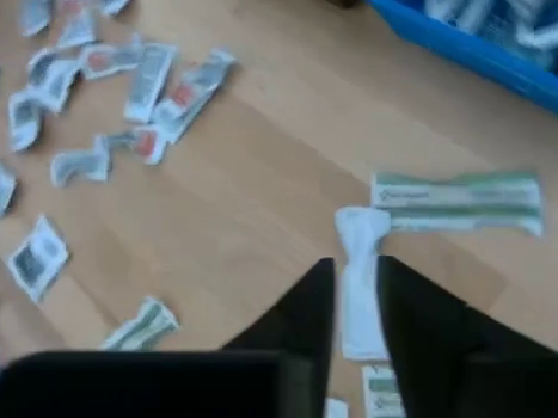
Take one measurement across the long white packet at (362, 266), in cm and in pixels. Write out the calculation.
Real size: about 8.9 cm
Endpoints: (362, 207), (362, 361)
Apparent size = 361 - 207 = 154 px
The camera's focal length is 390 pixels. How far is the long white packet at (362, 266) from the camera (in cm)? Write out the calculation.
Depth = focal length * real size / apparent size = 390 * 8.9 / 154 = 22.5 cm
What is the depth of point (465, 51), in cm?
18.7
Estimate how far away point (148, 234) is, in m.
0.291
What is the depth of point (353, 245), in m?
0.231
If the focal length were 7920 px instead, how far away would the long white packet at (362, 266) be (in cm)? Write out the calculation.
Depth = focal length * real size / apparent size = 7920 * 8.9 / 154 = 457.7 cm
